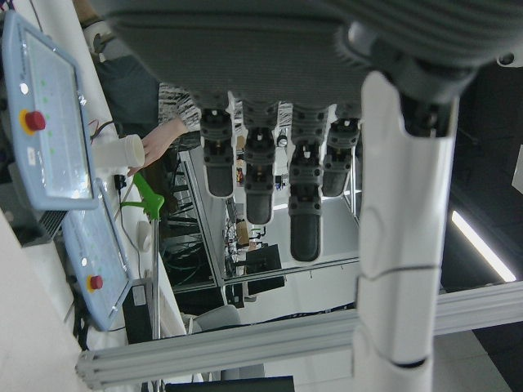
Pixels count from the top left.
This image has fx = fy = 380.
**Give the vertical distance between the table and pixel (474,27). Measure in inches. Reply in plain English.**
It's 14.5 in up.

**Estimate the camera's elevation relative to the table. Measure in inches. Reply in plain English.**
It's 13.1 in up.

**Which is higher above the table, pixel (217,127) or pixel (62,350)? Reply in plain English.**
It's pixel (217,127).

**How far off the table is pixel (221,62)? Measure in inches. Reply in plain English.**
Its height is 12.9 in.

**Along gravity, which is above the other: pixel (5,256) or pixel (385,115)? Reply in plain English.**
Pixel (385,115) is higher.

